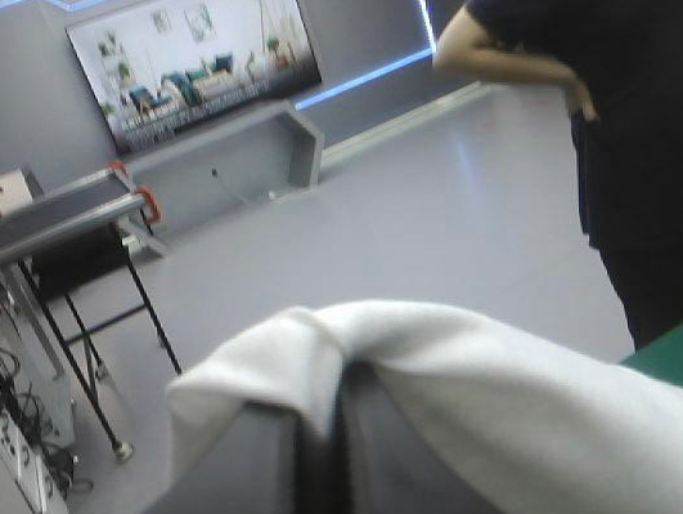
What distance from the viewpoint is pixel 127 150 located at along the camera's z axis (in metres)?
3.903

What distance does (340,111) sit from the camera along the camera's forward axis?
15.208 feet

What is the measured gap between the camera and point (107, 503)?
2411mm

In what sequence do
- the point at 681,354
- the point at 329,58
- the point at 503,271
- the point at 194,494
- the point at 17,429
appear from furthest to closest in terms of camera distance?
the point at 329,58
the point at 503,271
the point at 17,429
the point at 681,354
the point at 194,494

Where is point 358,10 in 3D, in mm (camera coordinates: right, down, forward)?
(115, -1695, 4318)

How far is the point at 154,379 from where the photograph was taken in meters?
3.138

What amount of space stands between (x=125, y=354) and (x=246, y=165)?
1706mm

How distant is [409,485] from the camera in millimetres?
75

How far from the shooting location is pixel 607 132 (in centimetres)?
105.0

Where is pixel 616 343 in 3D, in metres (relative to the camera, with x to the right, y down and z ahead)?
(0.967, 0.301, 2.320)

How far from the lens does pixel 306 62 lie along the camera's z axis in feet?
13.589

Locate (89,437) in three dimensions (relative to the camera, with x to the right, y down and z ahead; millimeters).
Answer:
(-1131, 807, 2878)

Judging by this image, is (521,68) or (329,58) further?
(329,58)

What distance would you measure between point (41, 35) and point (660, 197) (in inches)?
140.84

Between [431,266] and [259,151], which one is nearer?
[431,266]

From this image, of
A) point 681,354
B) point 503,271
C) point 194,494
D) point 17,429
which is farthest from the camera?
point 503,271

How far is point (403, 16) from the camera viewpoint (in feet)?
14.606

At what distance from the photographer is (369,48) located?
4451 mm

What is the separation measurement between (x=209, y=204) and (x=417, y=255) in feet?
6.129

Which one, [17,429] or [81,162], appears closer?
[17,429]

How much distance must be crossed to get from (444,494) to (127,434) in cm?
298.3

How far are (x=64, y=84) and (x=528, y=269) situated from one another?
110.87 inches
